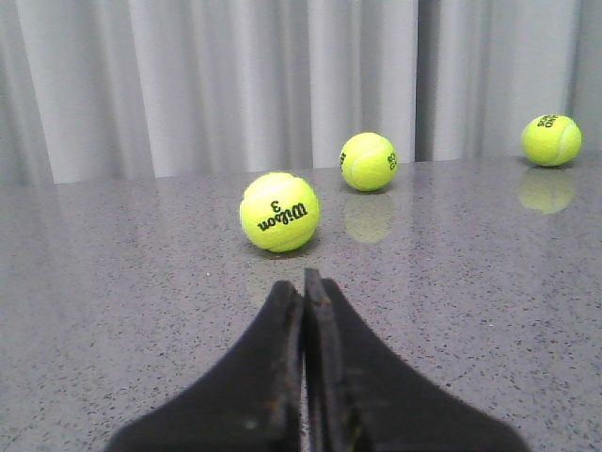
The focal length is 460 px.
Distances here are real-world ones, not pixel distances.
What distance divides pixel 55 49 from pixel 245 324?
492 mm

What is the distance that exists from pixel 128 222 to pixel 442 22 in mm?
454

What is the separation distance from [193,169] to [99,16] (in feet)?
0.745

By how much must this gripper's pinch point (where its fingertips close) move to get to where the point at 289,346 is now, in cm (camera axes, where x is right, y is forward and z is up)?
(-0.2, -3.5, 0.9)

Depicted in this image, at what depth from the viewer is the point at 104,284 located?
354mm

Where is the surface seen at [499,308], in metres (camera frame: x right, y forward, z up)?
(0.125, 0.296, -0.064)

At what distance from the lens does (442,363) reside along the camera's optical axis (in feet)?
0.818

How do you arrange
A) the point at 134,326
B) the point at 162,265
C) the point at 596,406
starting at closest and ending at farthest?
the point at 596,406, the point at 134,326, the point at 162,265

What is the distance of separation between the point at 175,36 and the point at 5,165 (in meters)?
0.301

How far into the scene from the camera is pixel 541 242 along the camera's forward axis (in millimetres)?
386

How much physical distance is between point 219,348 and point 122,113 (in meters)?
0.475

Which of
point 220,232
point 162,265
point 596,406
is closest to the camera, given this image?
point 596,406

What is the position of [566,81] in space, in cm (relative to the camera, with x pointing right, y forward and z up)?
(35.0, 61.8, 16.6)

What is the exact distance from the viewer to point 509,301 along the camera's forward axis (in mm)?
302

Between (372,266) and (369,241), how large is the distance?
0.049m

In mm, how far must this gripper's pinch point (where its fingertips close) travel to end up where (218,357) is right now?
162

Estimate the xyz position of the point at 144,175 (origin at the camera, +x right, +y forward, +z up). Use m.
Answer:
(-0.227, 0.672, 0.045)

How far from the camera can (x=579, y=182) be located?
52.8cm

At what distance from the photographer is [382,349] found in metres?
0.080

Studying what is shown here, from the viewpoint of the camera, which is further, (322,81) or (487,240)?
(322,81)

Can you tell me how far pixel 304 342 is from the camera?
107 mm

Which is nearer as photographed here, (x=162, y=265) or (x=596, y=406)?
(x=596, y=406)

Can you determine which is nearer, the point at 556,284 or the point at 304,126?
the point at 556,284

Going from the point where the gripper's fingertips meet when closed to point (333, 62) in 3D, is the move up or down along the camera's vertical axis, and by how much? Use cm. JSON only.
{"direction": "up", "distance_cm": 22.0}

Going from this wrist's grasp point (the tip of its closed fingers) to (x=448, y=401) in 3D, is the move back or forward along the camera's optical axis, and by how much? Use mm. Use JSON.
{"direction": "back", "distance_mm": 53}

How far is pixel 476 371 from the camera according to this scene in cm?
24.2

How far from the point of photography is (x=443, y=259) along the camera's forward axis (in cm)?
36.5
